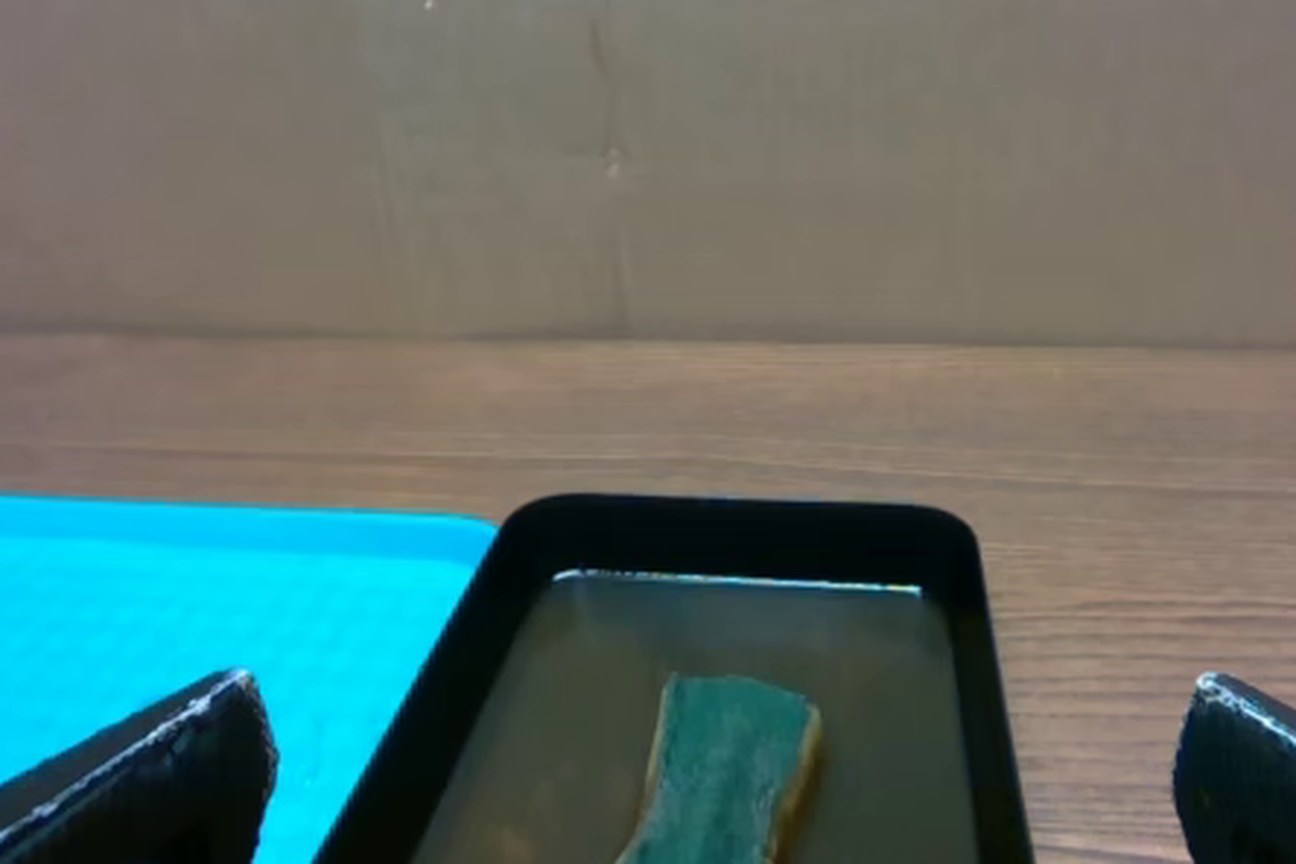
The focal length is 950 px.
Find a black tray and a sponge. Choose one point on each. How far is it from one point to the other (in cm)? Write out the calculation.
Black tray: at (815, 596), depth ≈ 38.9 cm
Sponge: at (737, 731), depth ≈ 28.6 cm
Difference in the image plane ≈ 3.8 cm
Depth difference = 38.9 - 28.6 = 10.3 cm
Distance = sqrt(difference in the image plane^2 + depth difference^2) = sqrt(3.8^2 + 10.3^2) = 11.0 cm
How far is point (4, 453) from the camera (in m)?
0.537
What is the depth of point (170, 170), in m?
0.645
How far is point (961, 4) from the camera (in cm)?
53.6
